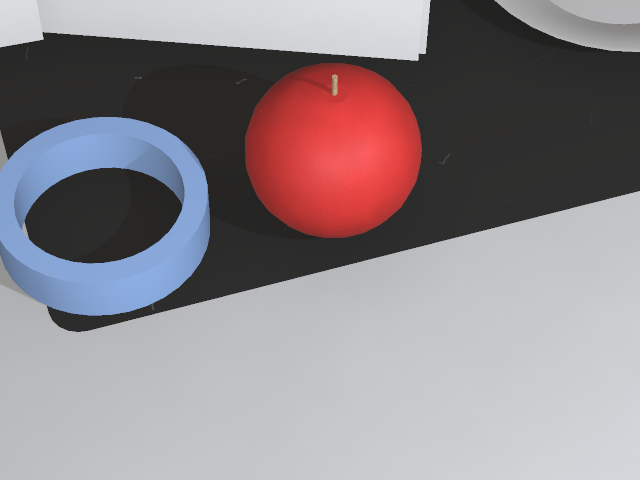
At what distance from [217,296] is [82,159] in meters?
0.099

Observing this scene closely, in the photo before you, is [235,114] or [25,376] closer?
[25,376]

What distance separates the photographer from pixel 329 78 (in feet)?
2.197

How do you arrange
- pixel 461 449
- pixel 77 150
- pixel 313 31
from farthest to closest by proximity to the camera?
1. pixel 313 31
2. pixel 77 150
3. pixel 461 449

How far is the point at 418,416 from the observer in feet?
2.125

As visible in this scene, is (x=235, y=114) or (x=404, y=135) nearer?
(x=404, y=135)

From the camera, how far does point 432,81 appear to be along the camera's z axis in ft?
2.525

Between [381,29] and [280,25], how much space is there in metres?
0.050

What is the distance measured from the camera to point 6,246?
2.203 ft

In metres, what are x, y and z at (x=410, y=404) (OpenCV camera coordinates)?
(0.038, 0.070, 0.651)

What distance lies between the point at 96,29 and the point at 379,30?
0.144 m

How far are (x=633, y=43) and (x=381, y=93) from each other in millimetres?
164

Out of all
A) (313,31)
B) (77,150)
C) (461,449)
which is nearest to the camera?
(461,449)

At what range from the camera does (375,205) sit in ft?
2.188

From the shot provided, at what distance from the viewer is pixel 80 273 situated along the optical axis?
2.174ft

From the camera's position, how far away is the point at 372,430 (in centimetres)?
64.3

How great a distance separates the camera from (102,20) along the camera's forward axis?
2.553 feet

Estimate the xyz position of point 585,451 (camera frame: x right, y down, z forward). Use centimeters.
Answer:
(11.0, 8.8, 63.8)

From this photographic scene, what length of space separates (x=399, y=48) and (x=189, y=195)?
0.490 feet

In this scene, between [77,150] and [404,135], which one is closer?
[404,135]

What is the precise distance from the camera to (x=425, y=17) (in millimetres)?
762

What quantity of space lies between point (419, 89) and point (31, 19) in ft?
0.645

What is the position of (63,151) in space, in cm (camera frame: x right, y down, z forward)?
(-11.9, -4.1, 71.4)
